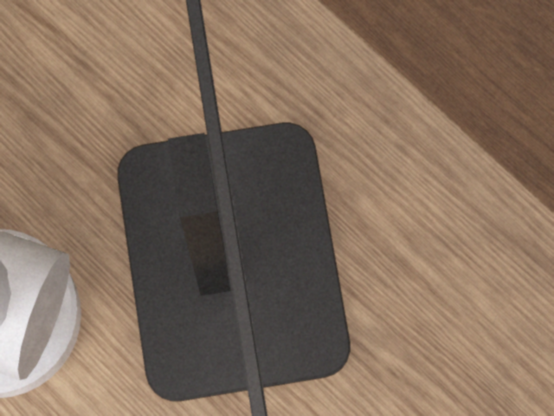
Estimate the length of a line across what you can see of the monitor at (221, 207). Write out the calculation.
Actual size ~ 16.9 cm
Edges: (124, 222), (324, 193)
Size in the image = sqrt((324 - 124)**2 + (222 - 193)**2) = 202 px
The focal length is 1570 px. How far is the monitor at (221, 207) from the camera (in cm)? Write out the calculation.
Depth = focal length * actual size / size in the image = 1570 * 16.9 / 202 = 131.4 cm
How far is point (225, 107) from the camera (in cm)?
134.9
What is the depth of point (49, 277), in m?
1.17
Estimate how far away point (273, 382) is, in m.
1.28
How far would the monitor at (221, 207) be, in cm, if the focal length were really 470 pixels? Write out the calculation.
Depth = focal length * actual size / size in the image = 470 * 16.9 / 202 = 39.3 cm
